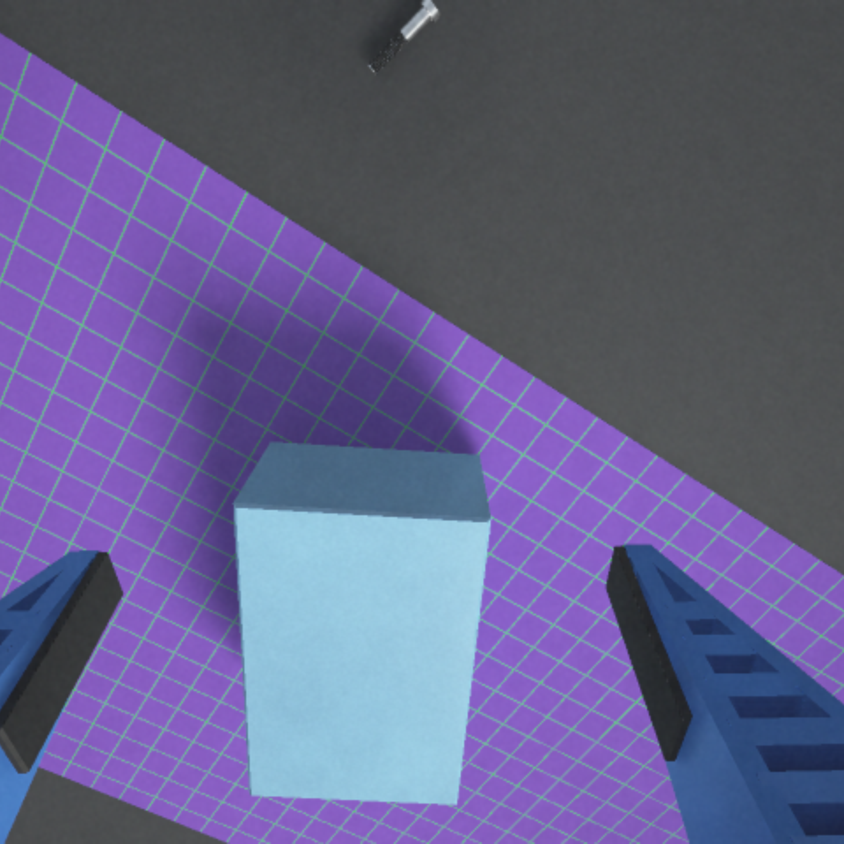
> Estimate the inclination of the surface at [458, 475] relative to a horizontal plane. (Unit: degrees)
90°
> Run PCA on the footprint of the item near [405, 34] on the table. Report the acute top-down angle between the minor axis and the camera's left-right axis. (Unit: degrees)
46°
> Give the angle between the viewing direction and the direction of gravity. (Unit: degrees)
21°
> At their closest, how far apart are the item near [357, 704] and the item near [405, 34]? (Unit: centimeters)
9.1 cm
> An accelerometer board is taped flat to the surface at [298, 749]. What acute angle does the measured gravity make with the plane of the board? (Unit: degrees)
90°
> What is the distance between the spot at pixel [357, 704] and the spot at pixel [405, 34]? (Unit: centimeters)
15.8 cm
